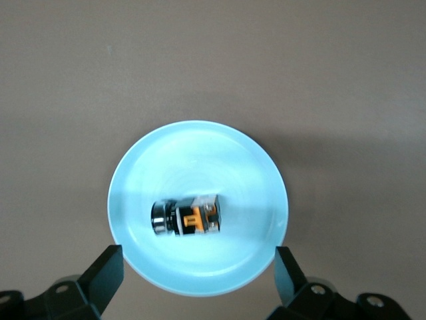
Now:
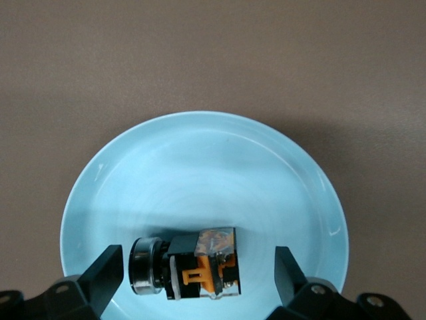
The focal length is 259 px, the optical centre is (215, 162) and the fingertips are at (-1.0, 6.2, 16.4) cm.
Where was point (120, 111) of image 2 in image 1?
[143, 122]
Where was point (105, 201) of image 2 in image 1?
[134, 179]
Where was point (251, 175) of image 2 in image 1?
[227, 161]
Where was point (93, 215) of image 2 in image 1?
[126, 189]
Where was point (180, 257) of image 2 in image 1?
[182, 208]
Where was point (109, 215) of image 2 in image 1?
[136, 189]
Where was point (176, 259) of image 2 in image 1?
[179, 209]
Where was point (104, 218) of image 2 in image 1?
[133, 190]
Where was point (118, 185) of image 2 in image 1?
[142, 169]
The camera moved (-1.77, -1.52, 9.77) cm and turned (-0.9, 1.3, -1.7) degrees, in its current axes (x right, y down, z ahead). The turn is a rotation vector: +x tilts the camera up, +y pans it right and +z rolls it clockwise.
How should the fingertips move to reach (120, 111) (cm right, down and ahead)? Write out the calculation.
In image 1: (143, 122)
Lens distortion: small
Without the rotation = (143, 122) rotated by (0.9, -1.3, 1.7) degrees = (138, 115)
Parallax in x = 138 − 120 = 18 px
Pixels from centre = 138 − 215 = -77 px
Depth = (focal length × move right − pixels from centre × move ahead) / parallax = (259 × (-1.77) − (-77) × 9.77) / 18 = (-458.43 − (-752.29)) / 18 = 293.86 / 18 = 16.3 cm
Right of the camera = (x − centre x) × depth / focal length = (120 − 215) × 16.3 / 259 = -6.0 cm
Down from the camera = (y − centre y) × depth / focal length = (111 − 162) × 16.3 / 259 = -3.2 cm
Offset = (right, down, depth) − fingertips = (-6.0, -3.2, 16.3) − (-1.0, 6.2, 16.4) = (-5.0, -9.4, -0.1) cm
Between the fingers? no
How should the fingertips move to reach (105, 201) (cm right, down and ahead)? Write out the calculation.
In image 1: (134, 179)
Lens distortion: small
Without the rotation = (134, 179) rotated by (0.9, -1.3, 1.7) degrees = (127, 173)
Parallax in y = 173 − 201 = -28 px
Pixels from centre = 173 − 162 = 11 px
Depth = (focal length × move down − pixels from centre × move ahead) / parallax = (259 × (-1.52) − 11 × 9.77) / (-28) = (-393.68 − 107.47) / (-28) = -501.15 / (-28) = 17.9 cm
Right of the camera = (x − centre x) × depth / focal length = (105 − 215) × 17.9 / 259 = -7.6 cm
Down from the camera = (y − centre y) × depth / focal length = (201 − 162) × 17.9 / 259 = 2.7 cm
Offset = (right, down, depth) − fingertips = (-7.6, 2.7, 17.9) − (-1.0, 6.2, 16.4) = (-6.6, -3.5, 1.5) cm
Between the fingers? no
